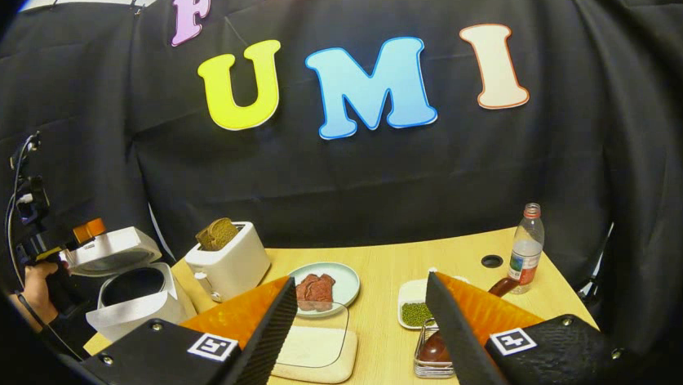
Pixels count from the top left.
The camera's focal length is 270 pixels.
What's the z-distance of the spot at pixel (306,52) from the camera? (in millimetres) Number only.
701
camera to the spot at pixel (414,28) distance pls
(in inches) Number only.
24.6
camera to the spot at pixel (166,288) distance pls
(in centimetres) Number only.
42.6
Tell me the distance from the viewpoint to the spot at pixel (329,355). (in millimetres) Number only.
372
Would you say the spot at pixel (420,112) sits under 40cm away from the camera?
No
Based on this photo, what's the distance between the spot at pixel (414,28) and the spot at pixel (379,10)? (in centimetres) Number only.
13.2
